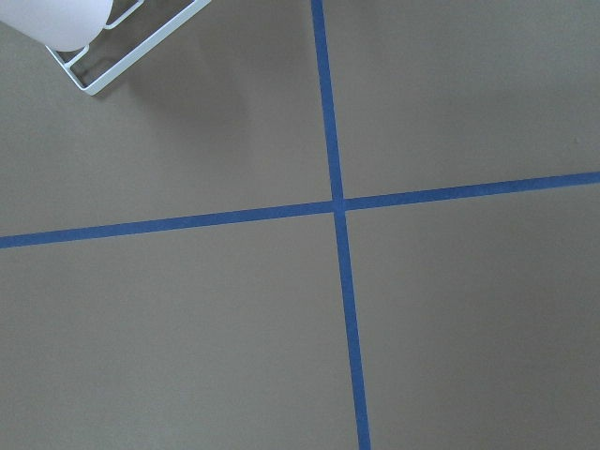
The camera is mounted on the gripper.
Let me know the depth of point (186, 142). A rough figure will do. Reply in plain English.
The distance from the camera to point (186, 142) is 376 mm.
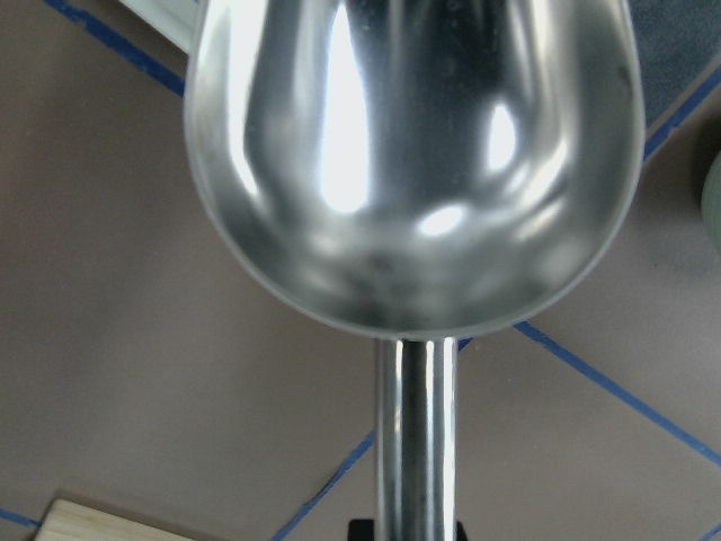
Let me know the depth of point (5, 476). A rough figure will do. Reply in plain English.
The distance from the camera to point (5, 476) is 430 mm.
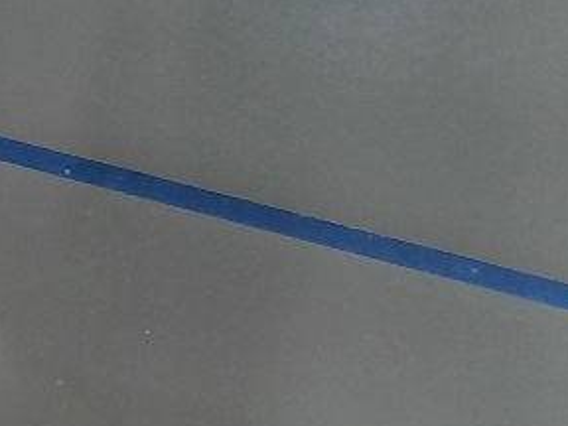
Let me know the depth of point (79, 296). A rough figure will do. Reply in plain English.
The distance from the camera to point (79, 296) is 367 mm.
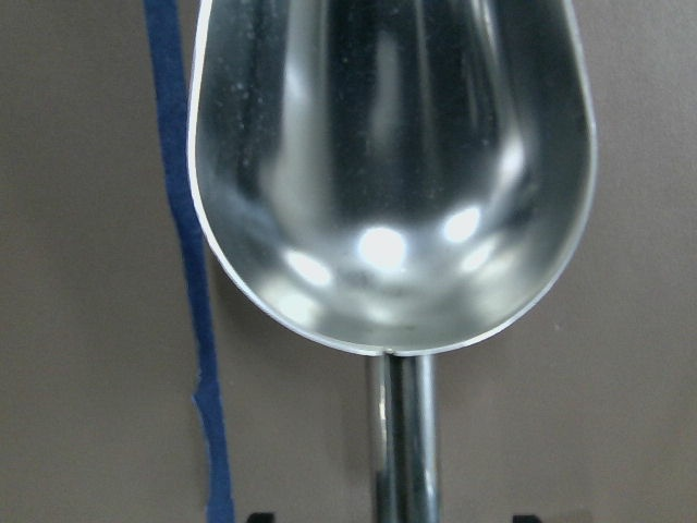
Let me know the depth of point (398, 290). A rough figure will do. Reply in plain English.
The distance from the camera to point (398, 290) is 139 mm.
